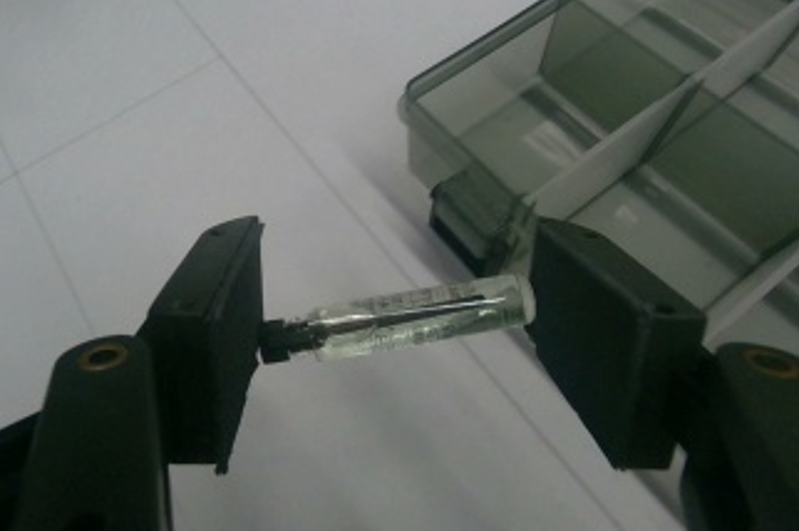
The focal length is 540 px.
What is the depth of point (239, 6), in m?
0.24
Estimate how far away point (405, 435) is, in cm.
15.2
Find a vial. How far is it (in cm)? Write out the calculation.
Location: (395, 321)
Opposite edges: (264, 345), (532, 296)
Size in pixels = sqrt((532 - 264)^2 + (345 - 296)^2) = 272 px
Real size ≈ 4.3 cm
Distance = focal length * real size / size in pixels = 540 * 4.3 / 272 = 8.5 cm
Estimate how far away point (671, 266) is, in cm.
16.4
